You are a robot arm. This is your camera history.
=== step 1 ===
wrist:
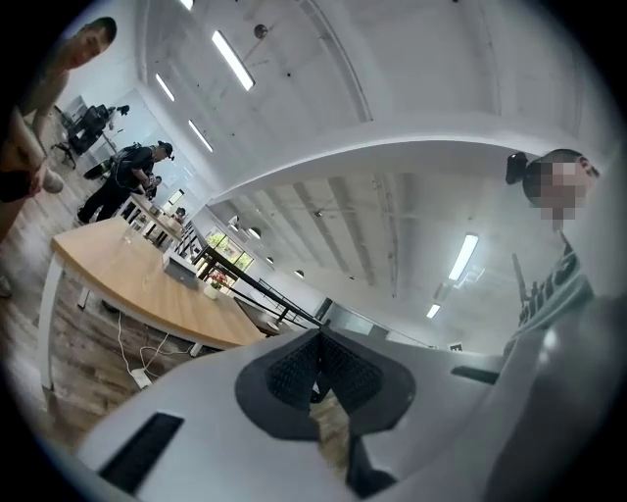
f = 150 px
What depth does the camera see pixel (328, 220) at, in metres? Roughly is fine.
4.6
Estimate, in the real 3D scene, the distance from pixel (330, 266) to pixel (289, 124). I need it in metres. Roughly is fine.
6.2
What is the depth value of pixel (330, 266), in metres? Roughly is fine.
7.5
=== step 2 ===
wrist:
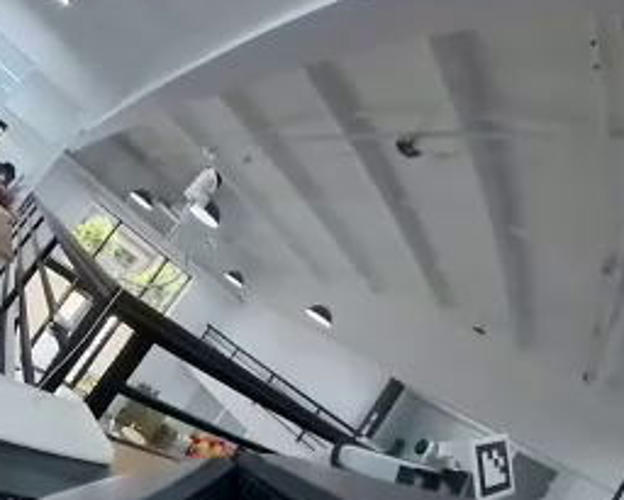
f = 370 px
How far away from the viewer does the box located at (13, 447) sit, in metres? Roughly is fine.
0.3
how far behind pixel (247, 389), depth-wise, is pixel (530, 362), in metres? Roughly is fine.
4.3
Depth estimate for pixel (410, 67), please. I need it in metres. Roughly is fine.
3.0
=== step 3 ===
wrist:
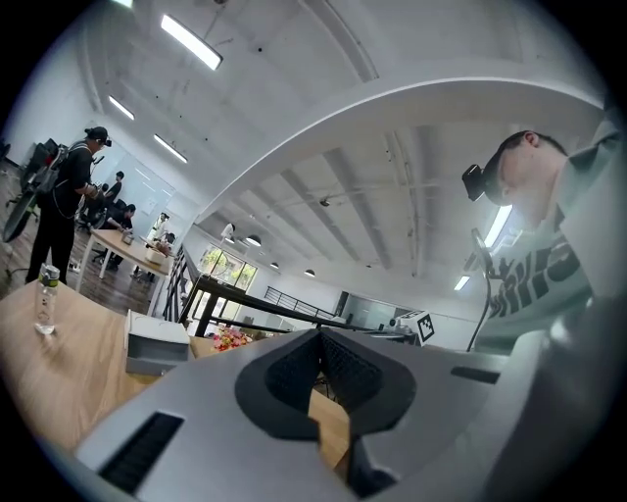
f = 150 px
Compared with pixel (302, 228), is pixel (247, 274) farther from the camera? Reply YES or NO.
YES
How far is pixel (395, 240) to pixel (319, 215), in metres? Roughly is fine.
2.4
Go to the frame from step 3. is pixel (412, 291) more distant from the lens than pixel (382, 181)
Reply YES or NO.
YES
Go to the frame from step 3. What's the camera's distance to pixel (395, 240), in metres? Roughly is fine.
4.1
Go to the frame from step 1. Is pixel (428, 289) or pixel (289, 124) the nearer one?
pixel (289, 124)
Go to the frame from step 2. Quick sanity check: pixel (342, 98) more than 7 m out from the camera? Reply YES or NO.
NO
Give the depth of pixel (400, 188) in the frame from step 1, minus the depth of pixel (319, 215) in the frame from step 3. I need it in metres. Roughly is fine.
-2.2
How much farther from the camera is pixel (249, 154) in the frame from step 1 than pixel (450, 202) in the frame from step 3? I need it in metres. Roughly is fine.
1.9
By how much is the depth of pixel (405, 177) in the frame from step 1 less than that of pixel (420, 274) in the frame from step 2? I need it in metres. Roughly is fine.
3.9
